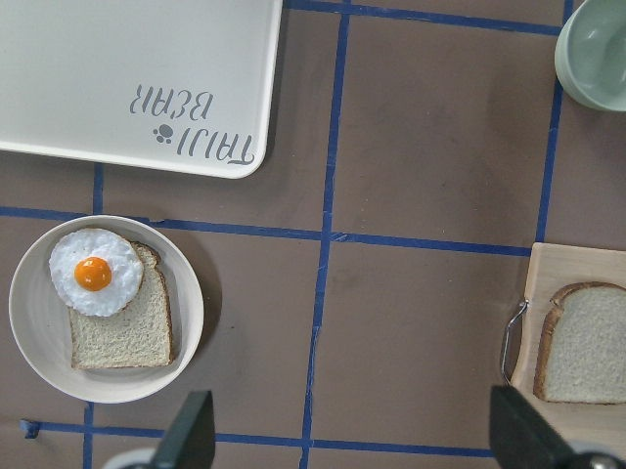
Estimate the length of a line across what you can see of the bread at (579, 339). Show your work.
True span ≈ 13.2 cm
Opposite edges: (579, 283), (579, 402)
Span in pixels = 402 - 283 = 119 px
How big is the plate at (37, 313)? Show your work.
True span ≈ 19.8 cm
Opposite edges: (37, 241), (174, 377)
Span in pixels = √((174 - 37)² + (377 - 241)²) = 193 px
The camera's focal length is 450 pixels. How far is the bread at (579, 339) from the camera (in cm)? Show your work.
Distance from the camera = focal length × true span / span in pixels = 450 × 13.2 / 119 = 49.9 cm
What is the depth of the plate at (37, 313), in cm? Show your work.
Distance from the camera = focal length × true span / span in pixels = 450 × 19.8 / 193 = 46.2 cm
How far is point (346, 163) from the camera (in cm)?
48.5
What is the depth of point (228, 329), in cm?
49.9
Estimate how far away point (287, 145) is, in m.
0.481
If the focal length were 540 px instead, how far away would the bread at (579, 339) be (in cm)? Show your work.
Distance from the camera = focal length × true span / span in pixels = 540 × 13.2 / 119 = 59.9 cm
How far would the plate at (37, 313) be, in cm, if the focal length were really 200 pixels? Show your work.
Distance from the camera = focal length × true span / span in pixels = 200 × 19.8 / 193 = 20.5 cm
